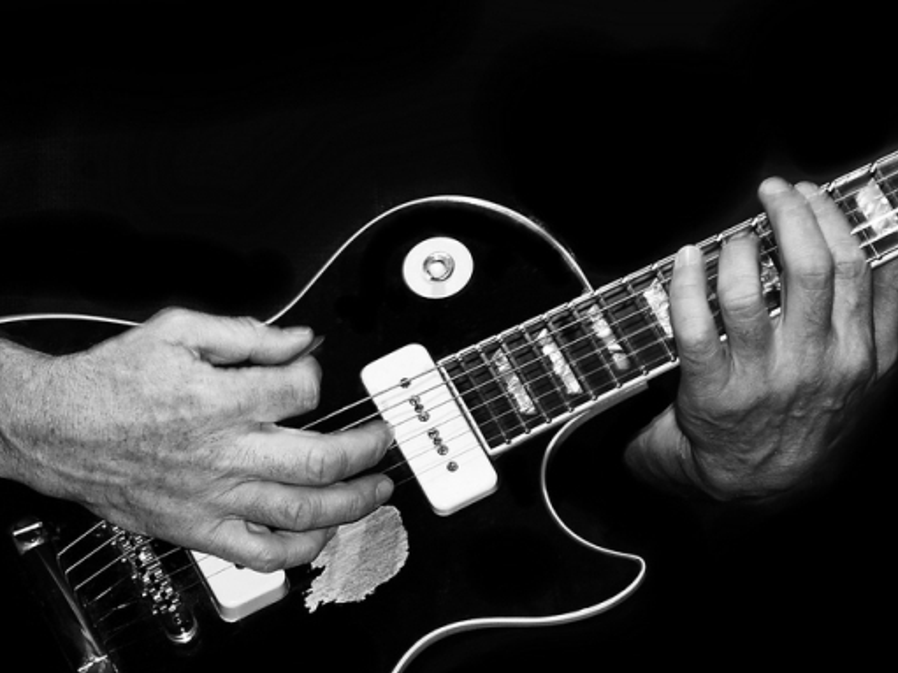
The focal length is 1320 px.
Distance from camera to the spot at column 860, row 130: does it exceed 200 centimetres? no
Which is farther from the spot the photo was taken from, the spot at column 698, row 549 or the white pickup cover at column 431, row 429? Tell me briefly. The spot at column 698, row 549 is further away.
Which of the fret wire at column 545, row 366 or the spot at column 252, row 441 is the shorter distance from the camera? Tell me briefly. The spot at column 252, row 441, it seems.
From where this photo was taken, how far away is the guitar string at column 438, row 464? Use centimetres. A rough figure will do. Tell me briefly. About 66 centimetres.
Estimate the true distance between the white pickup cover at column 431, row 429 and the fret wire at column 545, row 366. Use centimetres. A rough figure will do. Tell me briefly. It's about 7 centimetres.
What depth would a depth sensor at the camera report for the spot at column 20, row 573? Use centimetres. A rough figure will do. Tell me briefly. Looks like 66 centimetres.
